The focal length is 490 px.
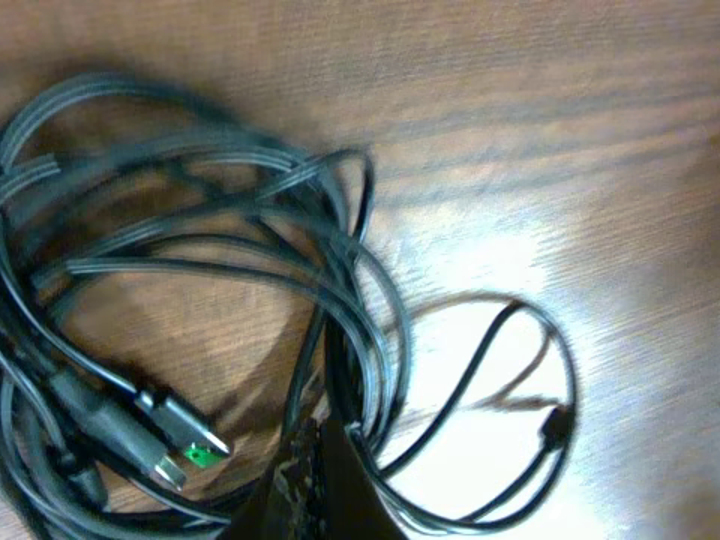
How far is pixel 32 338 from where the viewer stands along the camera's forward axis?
111 mm

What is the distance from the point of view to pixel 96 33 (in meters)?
0.11

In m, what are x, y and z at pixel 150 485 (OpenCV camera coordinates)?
(-0.058, 0.060, 0.130)

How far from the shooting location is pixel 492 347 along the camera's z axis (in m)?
0.18

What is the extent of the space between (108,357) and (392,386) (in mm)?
85

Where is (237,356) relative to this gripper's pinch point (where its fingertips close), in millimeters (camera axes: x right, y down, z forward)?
(-28, -9, 44)

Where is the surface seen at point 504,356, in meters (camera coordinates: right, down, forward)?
(0.052, 0.031, 0.181)

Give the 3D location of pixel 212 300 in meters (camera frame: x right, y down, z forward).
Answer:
(-0.041, 0.009, 0.133)

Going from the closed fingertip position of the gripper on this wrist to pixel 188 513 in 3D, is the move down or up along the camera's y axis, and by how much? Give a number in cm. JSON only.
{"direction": "down", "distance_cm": 3.6}

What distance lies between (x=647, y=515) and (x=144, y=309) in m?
0.25

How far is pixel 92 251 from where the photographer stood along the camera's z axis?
114 mm

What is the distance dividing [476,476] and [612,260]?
98 millimetres

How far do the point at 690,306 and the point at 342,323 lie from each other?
16.4 centimetres

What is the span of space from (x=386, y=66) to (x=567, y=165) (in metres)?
0.07

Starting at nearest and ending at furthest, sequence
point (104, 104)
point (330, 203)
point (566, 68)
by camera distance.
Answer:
point (104, 104) < point (330, 203) < point (566, 68)

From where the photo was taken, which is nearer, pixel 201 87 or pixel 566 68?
pixel 201 87

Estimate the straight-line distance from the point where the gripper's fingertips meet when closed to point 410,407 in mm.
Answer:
79

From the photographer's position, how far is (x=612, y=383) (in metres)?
0.21

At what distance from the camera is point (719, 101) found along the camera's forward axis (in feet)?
0.63

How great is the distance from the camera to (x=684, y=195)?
0.20 meters

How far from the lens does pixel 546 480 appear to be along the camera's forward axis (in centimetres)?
20.7

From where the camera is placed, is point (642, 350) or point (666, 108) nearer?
point (666, 108)

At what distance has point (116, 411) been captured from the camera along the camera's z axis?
12.1cm

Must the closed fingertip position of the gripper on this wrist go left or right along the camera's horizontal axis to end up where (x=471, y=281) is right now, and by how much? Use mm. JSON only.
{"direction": "right", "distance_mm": 44}

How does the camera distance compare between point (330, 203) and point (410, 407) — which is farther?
point (410, 407)

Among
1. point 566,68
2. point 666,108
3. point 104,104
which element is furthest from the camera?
point 666,108

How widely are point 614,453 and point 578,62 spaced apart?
0.543ft
